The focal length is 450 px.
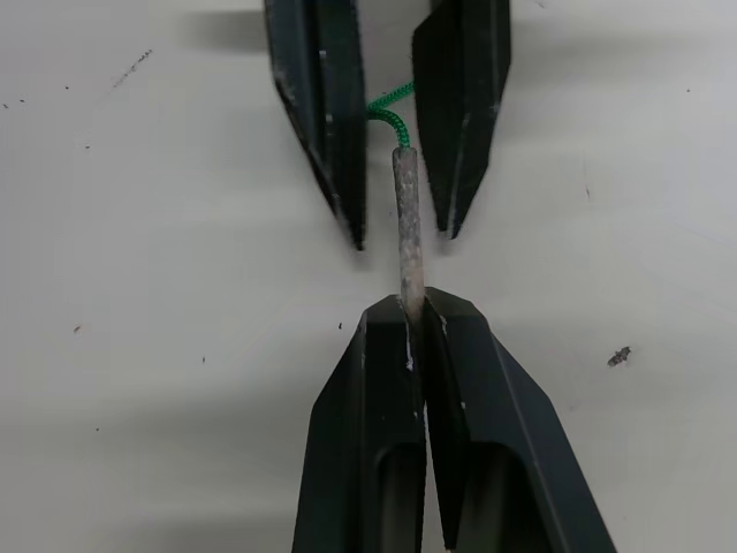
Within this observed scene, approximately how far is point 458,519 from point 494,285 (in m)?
0.06

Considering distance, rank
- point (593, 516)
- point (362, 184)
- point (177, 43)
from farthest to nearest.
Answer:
point (177, 43) > point (362, 184) > point (593, 516)

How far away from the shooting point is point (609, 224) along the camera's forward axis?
0.12 m

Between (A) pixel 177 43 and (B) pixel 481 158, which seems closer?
(B) pixel 481 158

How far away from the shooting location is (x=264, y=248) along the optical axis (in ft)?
0.37

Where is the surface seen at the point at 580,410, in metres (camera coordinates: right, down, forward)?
(0.051, 0.033, 0.107)

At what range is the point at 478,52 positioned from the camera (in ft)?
0.29

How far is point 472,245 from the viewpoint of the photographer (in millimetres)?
115

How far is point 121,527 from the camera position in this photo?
0.09 metres

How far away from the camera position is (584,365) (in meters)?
0.11

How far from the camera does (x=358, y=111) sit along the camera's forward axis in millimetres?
87

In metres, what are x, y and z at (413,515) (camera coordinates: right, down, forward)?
(0.006, 0.033, 0.061)

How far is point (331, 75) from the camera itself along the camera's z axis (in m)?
0.08

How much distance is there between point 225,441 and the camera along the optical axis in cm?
10.0

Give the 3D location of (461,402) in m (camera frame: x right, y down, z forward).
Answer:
(0.013, 0.018, 0.063)

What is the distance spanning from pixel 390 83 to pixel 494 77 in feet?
0.12

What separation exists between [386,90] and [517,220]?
0.05 meters

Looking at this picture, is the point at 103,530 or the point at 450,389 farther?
the point at 103,530

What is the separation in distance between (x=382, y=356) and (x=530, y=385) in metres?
0.02

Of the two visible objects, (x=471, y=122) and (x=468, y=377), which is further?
(x=471, y=122)

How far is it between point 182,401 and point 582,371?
0.312 feet

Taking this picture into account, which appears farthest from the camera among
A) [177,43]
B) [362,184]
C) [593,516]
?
[177,43]

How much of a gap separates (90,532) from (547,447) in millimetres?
94
